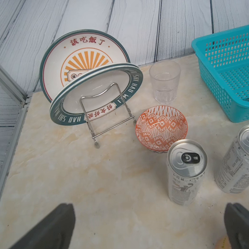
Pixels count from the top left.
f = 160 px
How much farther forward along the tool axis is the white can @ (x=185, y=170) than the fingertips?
That'd be 0.096 meters.
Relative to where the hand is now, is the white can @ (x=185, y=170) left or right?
Right.
